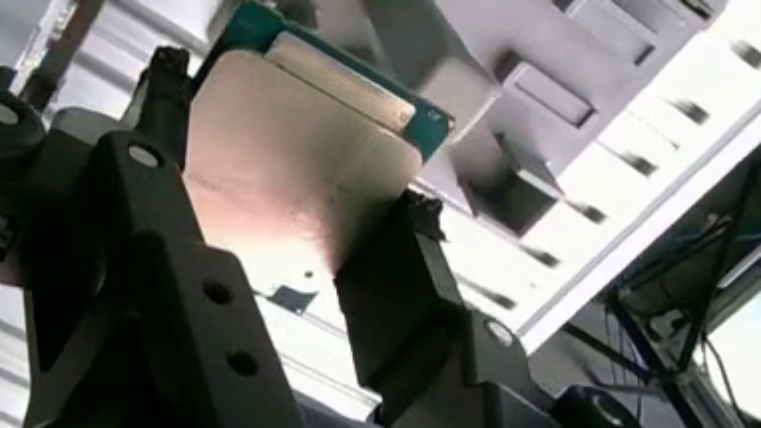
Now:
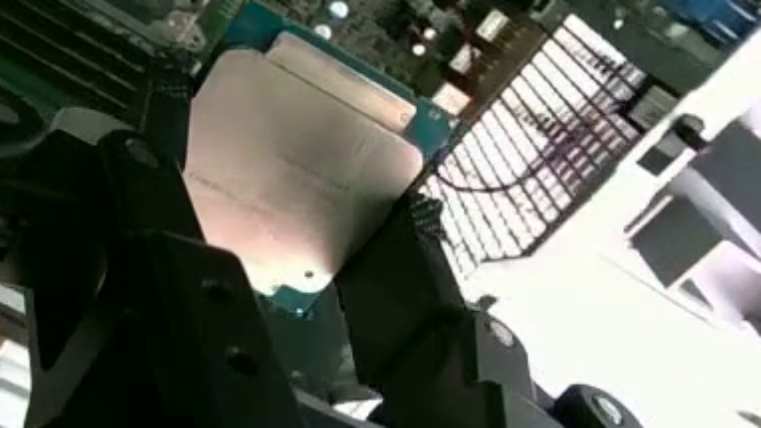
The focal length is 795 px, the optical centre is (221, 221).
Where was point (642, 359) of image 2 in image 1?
hidden
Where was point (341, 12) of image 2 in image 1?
out of view
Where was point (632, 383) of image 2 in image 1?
hidden
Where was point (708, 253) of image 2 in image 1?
hidden
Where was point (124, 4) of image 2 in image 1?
out of view
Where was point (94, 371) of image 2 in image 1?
on the gripper
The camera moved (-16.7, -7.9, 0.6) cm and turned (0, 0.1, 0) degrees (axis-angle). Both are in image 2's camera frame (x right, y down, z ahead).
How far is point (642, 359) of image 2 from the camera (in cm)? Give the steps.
Match in image 1: hidden, so can't triangulate
Estimated depth ≈ 48.5 cm
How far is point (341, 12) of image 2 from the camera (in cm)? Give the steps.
Match in image 1: out of view, so can't triangulate
Estimated depth ≈ 34.5 cm
